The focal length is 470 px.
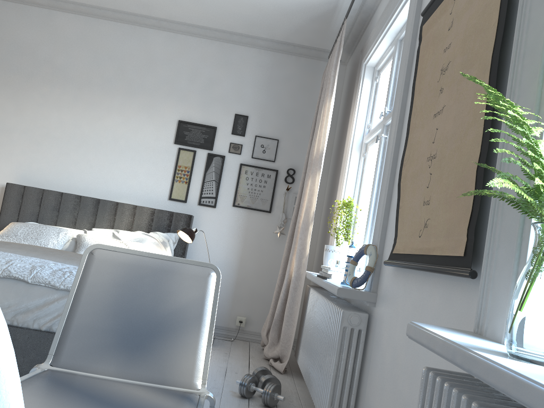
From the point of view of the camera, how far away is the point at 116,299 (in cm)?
138

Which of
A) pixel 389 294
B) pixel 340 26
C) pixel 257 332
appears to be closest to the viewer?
pixel 389 294

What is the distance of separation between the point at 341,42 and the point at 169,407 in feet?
9.97

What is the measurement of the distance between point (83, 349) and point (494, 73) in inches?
54.4

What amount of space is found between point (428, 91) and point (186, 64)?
3183 millimetres

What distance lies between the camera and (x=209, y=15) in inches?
165

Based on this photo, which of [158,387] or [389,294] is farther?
[389,294]

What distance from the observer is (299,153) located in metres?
4.50

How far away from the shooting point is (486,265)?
1.19 m

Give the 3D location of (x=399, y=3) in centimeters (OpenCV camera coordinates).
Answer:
(73, -120, 270)

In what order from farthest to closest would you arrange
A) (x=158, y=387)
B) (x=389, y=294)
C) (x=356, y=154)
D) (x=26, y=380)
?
(x=356, y=154)
(x=389, y=294)
(x=158, y=387)
(x=26, y=380)

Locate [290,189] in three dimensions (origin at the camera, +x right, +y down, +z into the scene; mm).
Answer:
(174, -221, 4475)

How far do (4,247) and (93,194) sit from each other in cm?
149

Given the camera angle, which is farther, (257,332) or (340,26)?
(257,332)

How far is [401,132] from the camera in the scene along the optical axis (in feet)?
7.37

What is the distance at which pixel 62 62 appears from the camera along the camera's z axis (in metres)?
4.46

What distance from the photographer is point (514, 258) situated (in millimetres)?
1066

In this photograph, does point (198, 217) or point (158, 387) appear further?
point (198, 217)

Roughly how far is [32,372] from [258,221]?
325 centimetres

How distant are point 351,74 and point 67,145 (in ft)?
8.85

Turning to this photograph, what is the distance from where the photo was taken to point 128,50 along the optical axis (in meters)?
4.49

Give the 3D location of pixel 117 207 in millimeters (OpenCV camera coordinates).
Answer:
(-1386, -42, 4231)

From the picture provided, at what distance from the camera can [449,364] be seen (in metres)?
1.35
